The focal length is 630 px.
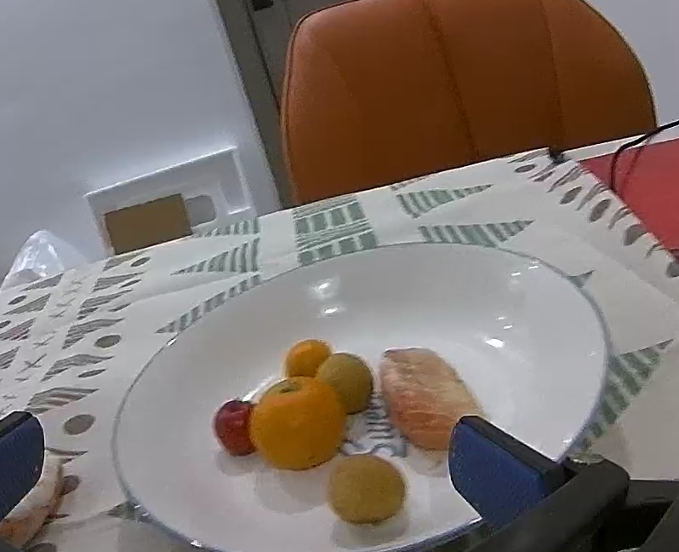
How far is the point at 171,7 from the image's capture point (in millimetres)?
1544

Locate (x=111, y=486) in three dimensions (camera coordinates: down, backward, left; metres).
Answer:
(0.098, -0.267, 0.103)

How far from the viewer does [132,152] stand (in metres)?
1.700

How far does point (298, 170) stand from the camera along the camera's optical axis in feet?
2.285

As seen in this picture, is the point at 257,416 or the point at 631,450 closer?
the point at 631,450

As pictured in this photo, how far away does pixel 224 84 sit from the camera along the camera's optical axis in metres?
1.640

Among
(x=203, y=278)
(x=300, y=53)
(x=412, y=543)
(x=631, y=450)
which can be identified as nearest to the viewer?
(x=412, y=543)

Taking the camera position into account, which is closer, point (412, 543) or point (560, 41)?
point (412, 543)

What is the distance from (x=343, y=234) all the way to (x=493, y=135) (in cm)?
41.1

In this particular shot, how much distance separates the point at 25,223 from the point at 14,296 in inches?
54.91

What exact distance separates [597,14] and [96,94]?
136.8 centimetres

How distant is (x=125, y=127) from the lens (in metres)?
1.669

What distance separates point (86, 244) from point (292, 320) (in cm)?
164.3

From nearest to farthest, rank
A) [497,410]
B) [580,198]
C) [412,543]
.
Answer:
[412,543], [497,410], [580,198]

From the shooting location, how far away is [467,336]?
29.6 cm

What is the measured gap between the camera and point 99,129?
166.7cm

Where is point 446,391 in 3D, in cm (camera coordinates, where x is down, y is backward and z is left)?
(4.6, -25.3, -4.4)

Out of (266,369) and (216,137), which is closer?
(266,369)

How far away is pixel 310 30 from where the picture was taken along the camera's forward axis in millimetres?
741

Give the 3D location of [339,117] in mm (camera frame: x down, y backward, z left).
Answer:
(-180, -715, -2)

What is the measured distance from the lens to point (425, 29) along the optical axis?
2.516 feet

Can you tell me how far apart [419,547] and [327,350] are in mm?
142

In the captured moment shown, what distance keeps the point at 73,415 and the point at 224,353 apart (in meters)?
0.098
